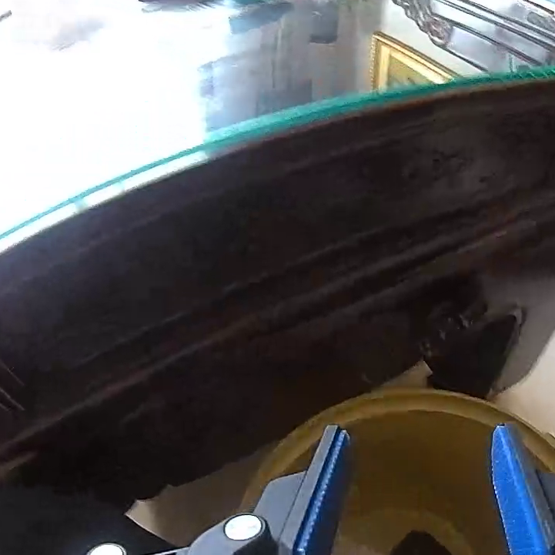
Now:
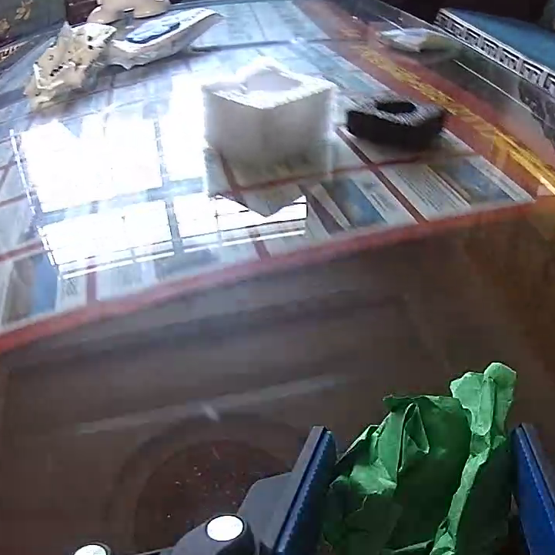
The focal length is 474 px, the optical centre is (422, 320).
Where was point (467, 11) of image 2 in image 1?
out of view
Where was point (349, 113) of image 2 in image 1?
out of view
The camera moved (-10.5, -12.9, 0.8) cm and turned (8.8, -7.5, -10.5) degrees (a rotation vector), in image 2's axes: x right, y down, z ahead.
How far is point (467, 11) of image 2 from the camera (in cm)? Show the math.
In image 1: out of view, so can't triangulate
Estimated depth: about 148.9 cm
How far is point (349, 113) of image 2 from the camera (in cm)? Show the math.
In image 1: out of view, so can't triangulate
Estimated depth: about 36.5 cm
